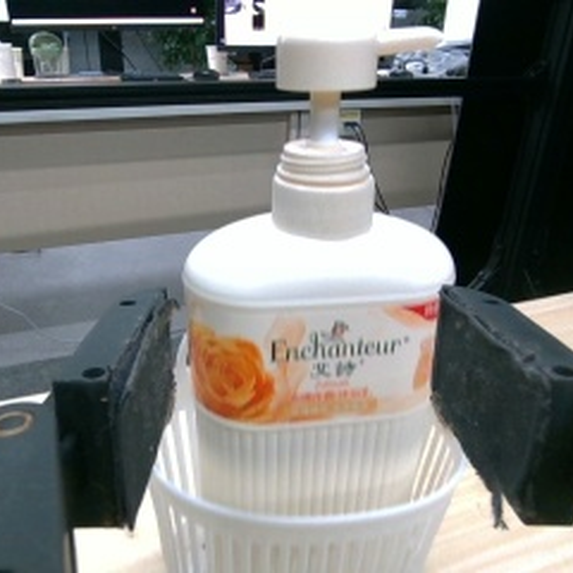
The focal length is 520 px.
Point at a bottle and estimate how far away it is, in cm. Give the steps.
Location: (313, 280)
Edge pixels: (184, 276), (451, 269)
Span in pixels = √((451 - 184)² + (276 - 269)²) = 267 px
Actual span ≈ 9.2 cm
Depth = focal length × actual span / span in pixels = 520 × 9.2 / 267 = 17.9 cm
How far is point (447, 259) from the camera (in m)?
0.183
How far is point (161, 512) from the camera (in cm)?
20.7
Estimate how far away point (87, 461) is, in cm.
7.3
